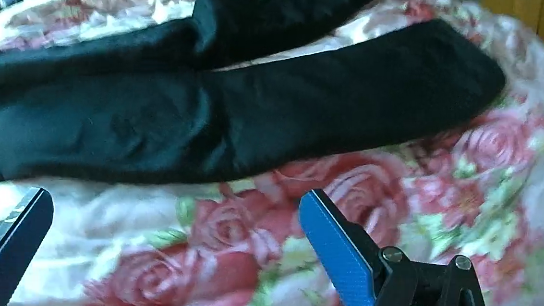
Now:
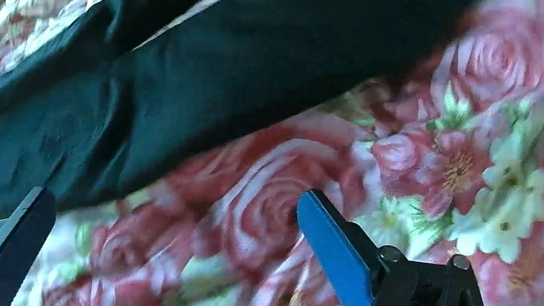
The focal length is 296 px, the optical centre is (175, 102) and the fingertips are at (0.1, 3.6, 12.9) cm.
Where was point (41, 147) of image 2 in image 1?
[112, 124]
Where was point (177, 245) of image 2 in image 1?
[278, 226]
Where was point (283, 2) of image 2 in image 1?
[355, 73]
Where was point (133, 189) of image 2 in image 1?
[238, 177]
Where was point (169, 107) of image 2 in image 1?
[266, 124]
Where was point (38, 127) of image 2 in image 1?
[105, 107]
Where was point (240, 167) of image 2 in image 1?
[327, 177]
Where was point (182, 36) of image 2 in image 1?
[270, 75]
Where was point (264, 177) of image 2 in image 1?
[348, 185]
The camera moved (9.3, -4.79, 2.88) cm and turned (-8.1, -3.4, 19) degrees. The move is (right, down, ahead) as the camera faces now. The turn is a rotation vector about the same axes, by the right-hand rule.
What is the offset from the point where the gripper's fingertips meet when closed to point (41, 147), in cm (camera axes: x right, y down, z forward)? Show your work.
Match in image 1: (112, 124)
Lens distortion: too large to triangulate
Depth by eye ≈ 27.6 cm
Right of the camera ≈ -13.6 cm
Down from the camera ≈ 4.5 cm
From the fingertips = (right, down, depth) − fingertips = (-13.6, 4.5, 27.6) − (0.1, 3.6, 12.9) = (-13.7, 0.9, 14.7) cm
Between the fingers? no
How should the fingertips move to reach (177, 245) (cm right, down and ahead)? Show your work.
Match in image 1: (278, 226)
Lens distortion: too large to triangulate
Depth by eye ≈ 14.5 cm
Right of the camera ≈ 0.1 cm
Down from the camera ≈ 7.6 cm
From the fingertips = (right, down, depth) − fingertips = (0.1, 7.6, 14.5) − (0.1, 3.6, 12.9) = (0.0, 4.0, 1.6) cm
Between the fingers? no
